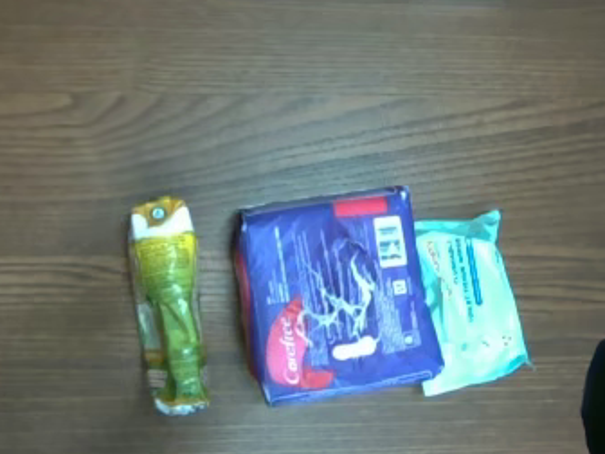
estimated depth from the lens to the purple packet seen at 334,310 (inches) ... 14.8
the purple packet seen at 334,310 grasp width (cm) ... 11.9
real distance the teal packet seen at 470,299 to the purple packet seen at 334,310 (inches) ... 4.3
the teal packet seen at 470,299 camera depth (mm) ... 415
